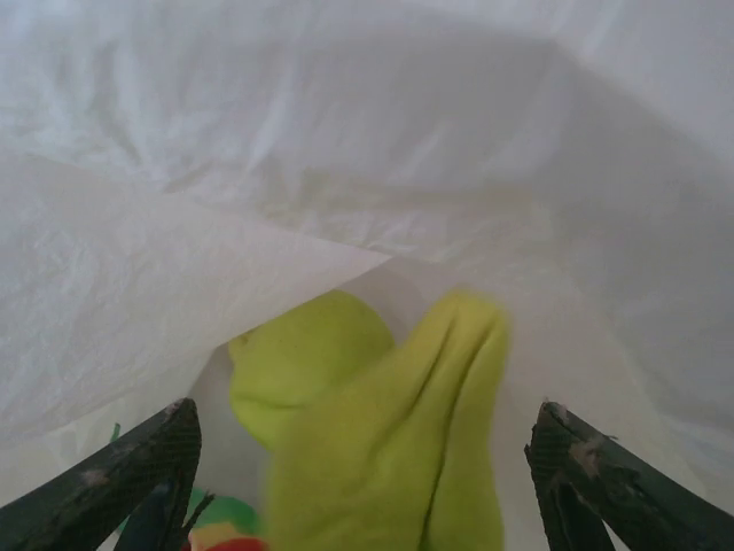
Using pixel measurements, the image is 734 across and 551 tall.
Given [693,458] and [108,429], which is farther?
[108,429]

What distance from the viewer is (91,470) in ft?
0.23

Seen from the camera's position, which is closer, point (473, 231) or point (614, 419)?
point (614, 419)

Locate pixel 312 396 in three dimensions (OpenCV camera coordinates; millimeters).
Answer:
(-19, 46, 166)

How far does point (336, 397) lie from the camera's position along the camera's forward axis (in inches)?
6.36

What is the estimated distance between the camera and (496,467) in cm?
20.1

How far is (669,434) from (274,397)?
0.561 feet

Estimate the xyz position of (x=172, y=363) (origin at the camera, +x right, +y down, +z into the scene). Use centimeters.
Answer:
(-10.5, 4.9, 24.5)

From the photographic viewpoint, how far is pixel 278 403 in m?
0.17

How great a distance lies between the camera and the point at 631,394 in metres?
0.20

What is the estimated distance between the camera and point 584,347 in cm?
21.8

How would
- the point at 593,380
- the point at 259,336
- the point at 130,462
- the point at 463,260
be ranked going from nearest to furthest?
the point at 130,462, the point at 259,336, the point at 593,380, the point at 463,260

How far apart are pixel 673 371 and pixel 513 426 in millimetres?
75

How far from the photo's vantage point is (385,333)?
197 millimetres

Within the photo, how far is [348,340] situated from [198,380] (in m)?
0.11

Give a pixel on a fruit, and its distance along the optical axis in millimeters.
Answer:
(304, 367), 168 millimeters

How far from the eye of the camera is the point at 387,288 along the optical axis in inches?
9.71

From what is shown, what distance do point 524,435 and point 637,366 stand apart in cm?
6.2
